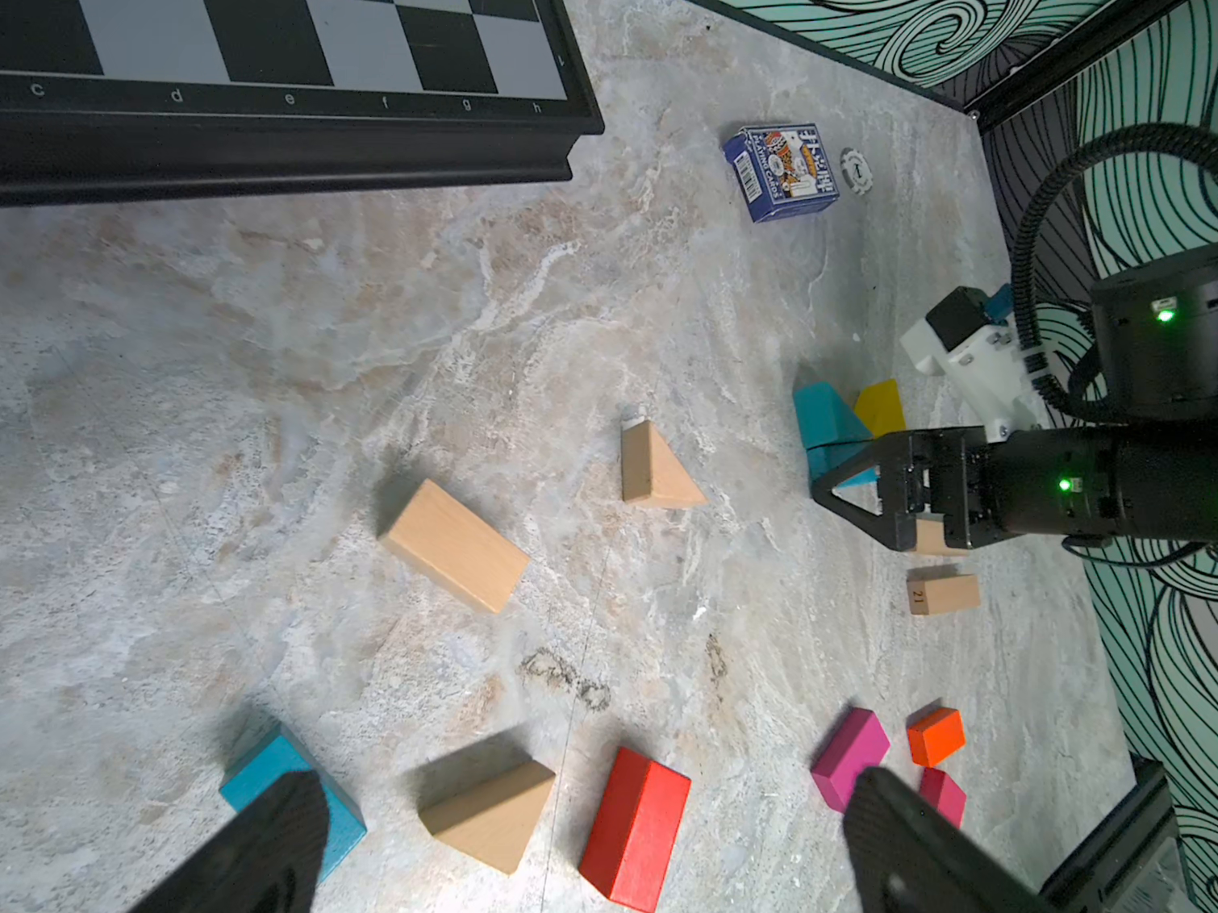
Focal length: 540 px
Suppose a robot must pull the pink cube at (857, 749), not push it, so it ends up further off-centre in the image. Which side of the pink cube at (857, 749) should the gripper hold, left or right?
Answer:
right
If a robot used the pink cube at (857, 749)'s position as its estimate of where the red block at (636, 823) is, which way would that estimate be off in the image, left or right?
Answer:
right
